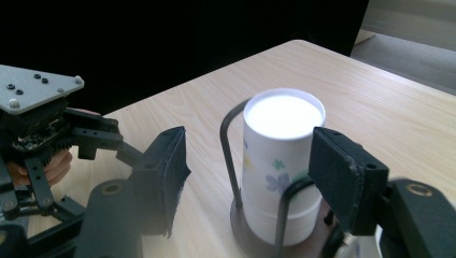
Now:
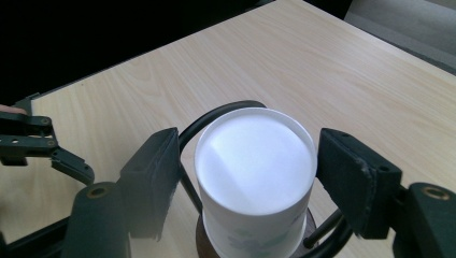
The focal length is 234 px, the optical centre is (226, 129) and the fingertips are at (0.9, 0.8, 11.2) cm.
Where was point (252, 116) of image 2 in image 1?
[270, 96]
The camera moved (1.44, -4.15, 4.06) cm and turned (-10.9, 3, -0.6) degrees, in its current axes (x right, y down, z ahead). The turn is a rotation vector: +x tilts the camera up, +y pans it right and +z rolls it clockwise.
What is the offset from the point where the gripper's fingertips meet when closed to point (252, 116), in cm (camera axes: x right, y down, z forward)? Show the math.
Same point in image 1: (270, 96)
Lens distortion: small
Corrected for the turn = (270, 96) rotated by (10.9, -3, 0.6) degrees = (260, 50)
Shift in y = 50 − 116 = -66 px
Pixels from centre = 50 − 129 = -79 px
Depth = (focal length × move down − pixels from centre × move ahead) / shift = (234 × (-4.15) − (-79) × 4.06) / (-66) = (-971.1 − (-320.74)) / (-66) = -650.36 / (-66) = 9.9 cm
Right of the camera = (x − centre x) × depth / focal length = (252 − 226) × 9.9 / 234 = 1.1 cm
Down from the camera = (y − centre y) × depth / focal length = (116 − 129) × 9.9 / 234 = -0.6 cm
From the fingertips = (right, down, depth) − fingertips = (1.1, -0.6, 9.9) − (0.9, 0.8, 11.2) = (0.2, -1.4, -1.3) cm
Between the fingers? maybe
